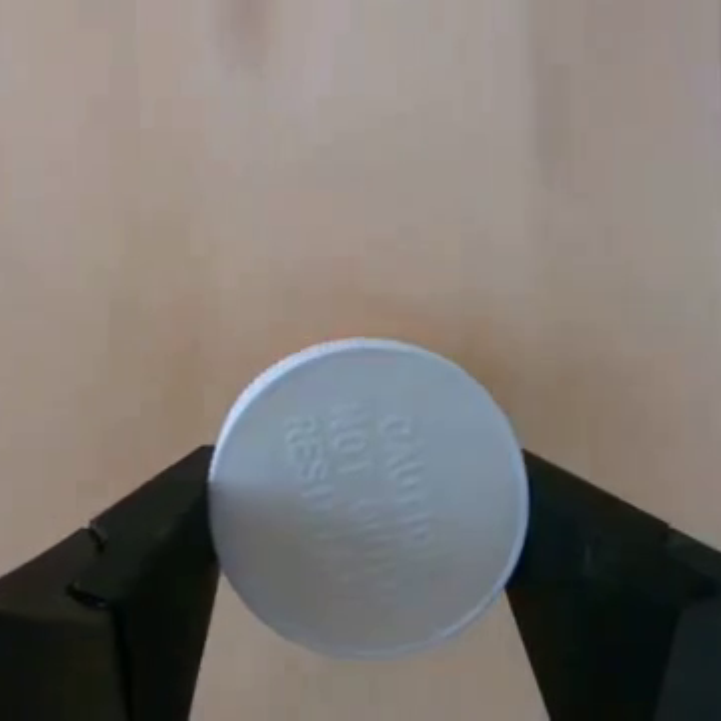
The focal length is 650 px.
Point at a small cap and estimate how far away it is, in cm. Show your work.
Location: (369, 473)
Edges: (369, 339), (369, 657)
Size in the image = 657 - 339 = 318 px
True size ≈ 4.5 cm
Distance from the camera = focal length · true size / size in the image = 650 · 4.5 / 318 = 9.2 cm
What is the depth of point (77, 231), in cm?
17.4
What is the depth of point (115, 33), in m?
0.169
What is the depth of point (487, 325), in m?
0.176
